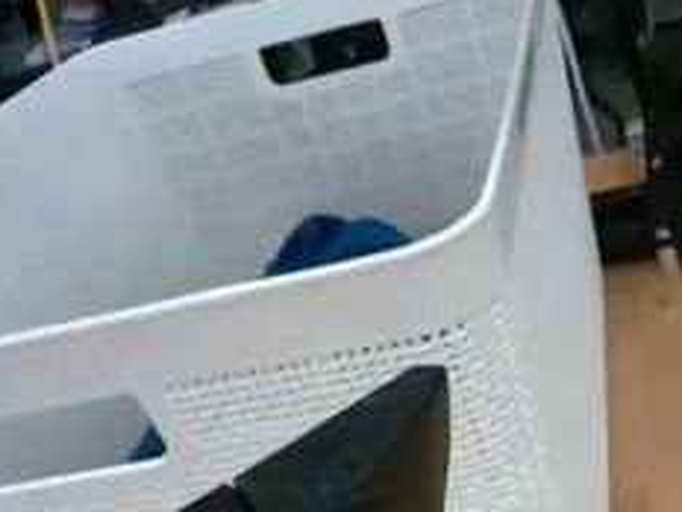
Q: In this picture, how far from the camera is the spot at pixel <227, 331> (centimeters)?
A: about 25.5 cm
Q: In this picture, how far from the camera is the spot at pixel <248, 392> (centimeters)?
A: about 26.5 cm
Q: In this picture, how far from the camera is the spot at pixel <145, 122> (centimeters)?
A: about 63.5 cm
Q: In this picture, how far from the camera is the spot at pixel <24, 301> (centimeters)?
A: about 51.5 cm
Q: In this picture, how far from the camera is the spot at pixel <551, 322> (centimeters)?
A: about 32.2 cm
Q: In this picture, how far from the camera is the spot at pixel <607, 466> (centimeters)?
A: about 43.9 cm
